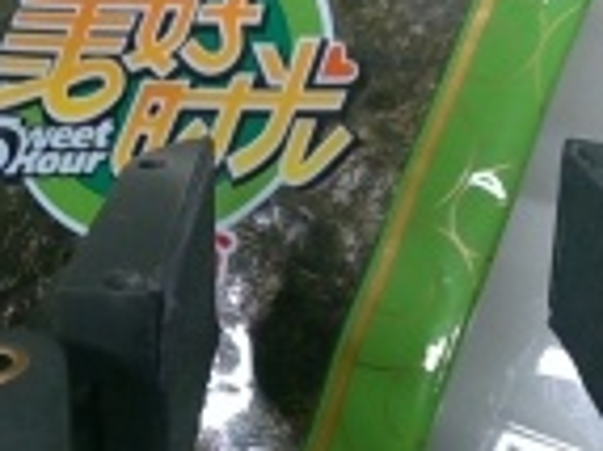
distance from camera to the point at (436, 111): 11.5 centimetres
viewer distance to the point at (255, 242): 12.0 centimetres
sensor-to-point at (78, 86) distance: 13.3 centimetres
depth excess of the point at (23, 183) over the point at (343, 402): 2.1 centimetres
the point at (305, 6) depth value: 12.4 centimetres
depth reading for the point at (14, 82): 13.5 centimetres
